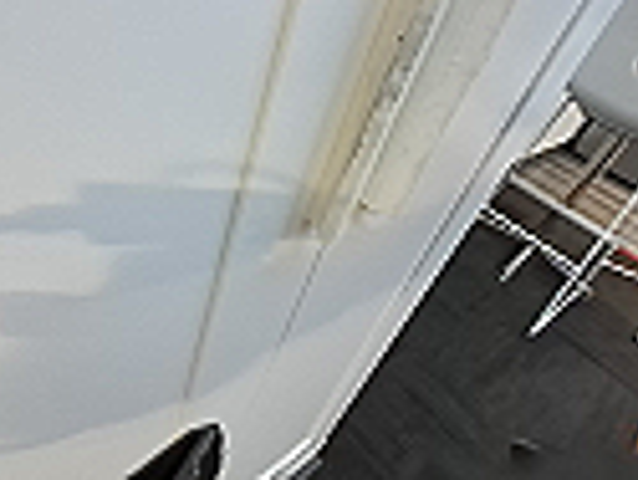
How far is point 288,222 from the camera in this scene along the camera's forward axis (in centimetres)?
33.8

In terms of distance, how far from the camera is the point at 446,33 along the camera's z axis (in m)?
0.29

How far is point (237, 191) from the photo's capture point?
275 millimetres

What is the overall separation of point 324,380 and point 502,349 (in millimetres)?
1160

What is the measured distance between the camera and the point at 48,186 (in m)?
0.18

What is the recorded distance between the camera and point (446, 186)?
54.0 centimetres

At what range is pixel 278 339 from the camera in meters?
0.48

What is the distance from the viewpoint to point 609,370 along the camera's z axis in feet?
5.79

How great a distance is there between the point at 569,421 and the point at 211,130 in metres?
1.65

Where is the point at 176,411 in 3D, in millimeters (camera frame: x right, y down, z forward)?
(-132, 158, 409)

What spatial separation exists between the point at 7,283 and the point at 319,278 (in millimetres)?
287

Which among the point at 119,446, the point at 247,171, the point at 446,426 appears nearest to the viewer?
the point at 247,171

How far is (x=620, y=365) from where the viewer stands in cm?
180.4

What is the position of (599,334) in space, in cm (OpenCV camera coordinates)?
(111.0, 37.8, 192.4)

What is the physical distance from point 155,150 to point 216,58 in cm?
5.1

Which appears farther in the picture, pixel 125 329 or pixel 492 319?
pixel 492 319

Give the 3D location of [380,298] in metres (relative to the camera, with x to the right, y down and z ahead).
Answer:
(0.083, 0.082, 0.646)

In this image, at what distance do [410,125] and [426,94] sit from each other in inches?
0.88

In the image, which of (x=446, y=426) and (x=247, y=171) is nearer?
(x=247, y=171)

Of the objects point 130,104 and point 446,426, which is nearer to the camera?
point 130,104

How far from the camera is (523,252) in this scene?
2.18m

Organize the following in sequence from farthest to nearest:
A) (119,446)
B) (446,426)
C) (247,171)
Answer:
(446,426) → (119,446) → (247,171)

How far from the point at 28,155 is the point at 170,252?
0.353 feet
